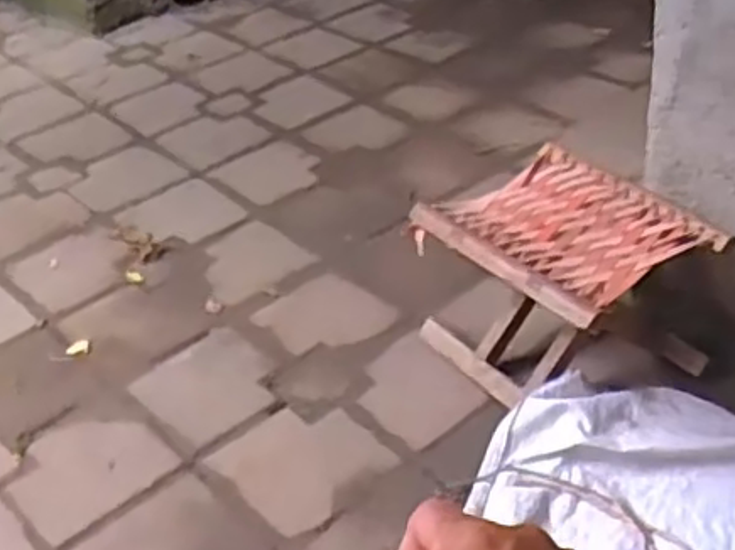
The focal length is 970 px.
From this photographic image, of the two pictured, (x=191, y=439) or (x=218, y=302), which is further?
(x=218, y=302)

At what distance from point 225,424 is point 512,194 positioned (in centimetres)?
50.4

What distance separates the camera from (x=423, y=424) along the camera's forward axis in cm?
129.4

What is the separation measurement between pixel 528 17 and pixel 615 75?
1.536 feet

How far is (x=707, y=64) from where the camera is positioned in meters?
1.144

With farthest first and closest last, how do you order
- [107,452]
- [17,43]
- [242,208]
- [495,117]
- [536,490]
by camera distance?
[17,43] → [495,117] → [242,208] → [107,452] → [536,490]

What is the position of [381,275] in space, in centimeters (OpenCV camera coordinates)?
(2.2, 0.1, 157.2)

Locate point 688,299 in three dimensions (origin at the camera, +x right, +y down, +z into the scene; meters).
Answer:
(0.471, 0.036, 1.401)

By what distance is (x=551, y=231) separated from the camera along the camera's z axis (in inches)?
48.88

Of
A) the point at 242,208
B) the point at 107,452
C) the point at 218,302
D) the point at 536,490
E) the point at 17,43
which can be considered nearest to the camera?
the point at 536,490

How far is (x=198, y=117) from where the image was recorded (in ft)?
7.020

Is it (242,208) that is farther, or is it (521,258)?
(242,208)

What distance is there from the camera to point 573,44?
2.322 metres

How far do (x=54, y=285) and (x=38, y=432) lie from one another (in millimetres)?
361

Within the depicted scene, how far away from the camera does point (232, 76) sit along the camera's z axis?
2.297 meters

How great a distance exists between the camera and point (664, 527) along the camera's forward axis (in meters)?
1.130

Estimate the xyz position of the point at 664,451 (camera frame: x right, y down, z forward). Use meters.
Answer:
(0.375, 0.222, 1.203)

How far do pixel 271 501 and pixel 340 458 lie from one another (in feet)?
0.354

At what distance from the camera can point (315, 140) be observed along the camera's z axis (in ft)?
6.507

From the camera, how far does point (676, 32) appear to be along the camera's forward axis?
3.779 feet

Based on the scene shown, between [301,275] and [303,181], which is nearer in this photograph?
[301,275]

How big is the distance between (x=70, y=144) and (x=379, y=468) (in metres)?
1.159

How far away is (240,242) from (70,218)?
14.13 inches
